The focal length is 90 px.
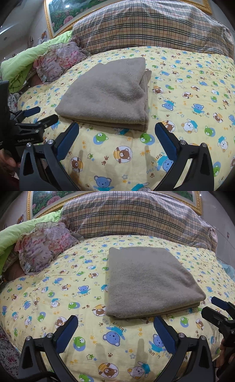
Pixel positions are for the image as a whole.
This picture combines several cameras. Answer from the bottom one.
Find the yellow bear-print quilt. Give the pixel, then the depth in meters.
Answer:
(66, 293), 0.212 meters

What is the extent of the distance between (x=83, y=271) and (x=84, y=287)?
86 mm

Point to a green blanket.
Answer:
(17, 233)

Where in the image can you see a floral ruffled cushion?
(44,247)

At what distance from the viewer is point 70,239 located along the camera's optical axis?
1.531 feet

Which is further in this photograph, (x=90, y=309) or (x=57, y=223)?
(x=57, y=223)

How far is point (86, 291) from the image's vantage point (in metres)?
0.22

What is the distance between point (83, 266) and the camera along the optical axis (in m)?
0.31

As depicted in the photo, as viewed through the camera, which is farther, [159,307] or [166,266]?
[166,266]

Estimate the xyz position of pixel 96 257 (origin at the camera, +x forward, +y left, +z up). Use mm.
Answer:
(361, 80, 137)

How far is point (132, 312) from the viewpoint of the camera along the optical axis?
0.454 ft

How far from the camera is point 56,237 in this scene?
366mm

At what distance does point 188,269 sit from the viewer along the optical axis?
0.31 meters

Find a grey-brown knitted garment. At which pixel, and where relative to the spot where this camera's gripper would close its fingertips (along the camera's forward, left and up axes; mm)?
(148, 282), offset (37, -64, 50)

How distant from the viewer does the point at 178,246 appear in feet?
1.50

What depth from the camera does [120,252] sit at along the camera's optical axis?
0.29m

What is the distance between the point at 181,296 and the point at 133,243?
15.33 inches

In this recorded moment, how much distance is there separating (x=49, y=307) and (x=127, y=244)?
0.43m

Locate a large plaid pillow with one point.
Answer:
[132, 217]

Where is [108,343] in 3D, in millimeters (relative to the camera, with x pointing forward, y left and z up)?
(128, 12, -85)

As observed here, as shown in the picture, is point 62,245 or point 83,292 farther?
point 62,245

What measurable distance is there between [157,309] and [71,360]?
0.17m
